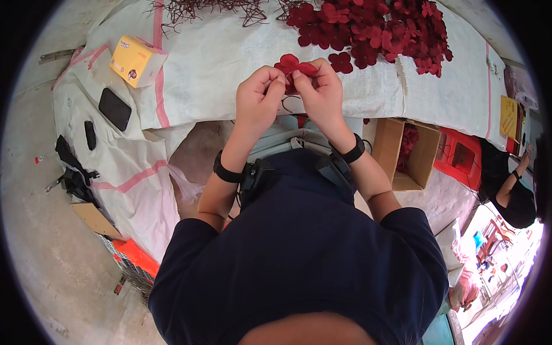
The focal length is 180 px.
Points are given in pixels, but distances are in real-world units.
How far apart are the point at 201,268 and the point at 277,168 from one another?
228 mm

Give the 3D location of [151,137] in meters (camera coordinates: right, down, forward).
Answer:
(-0.443, -0.128, 0.516)

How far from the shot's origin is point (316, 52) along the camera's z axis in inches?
11.74

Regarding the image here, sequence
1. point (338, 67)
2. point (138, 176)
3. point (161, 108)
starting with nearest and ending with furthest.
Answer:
point (338, 67), point (161, 108), point (138, 176)

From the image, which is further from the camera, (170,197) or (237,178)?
(170,197)

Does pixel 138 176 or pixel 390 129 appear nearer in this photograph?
pixel 138 176

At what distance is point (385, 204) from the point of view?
0.280m

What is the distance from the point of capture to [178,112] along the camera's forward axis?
353 millimetres

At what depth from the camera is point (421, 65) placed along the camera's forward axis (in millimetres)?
271

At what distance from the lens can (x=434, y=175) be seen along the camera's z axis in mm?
1068

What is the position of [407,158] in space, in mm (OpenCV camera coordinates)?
(857, -95, 938)

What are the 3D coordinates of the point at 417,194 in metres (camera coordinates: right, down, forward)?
(1.163, 0.170, 1.127)

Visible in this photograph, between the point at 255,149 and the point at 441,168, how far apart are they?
1.370 meters

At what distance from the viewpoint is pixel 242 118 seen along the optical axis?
0.720 ft

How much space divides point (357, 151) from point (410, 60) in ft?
1.036

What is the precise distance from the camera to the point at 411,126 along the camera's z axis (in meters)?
0.853

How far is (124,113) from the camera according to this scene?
0.352 metres

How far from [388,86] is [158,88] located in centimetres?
53.7

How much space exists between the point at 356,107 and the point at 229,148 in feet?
0.894

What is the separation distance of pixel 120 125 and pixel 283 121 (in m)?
0.476

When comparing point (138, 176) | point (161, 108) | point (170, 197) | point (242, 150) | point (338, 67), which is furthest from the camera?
point (170, 197)

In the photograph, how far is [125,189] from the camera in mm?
489

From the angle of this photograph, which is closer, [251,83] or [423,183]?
[251,83]
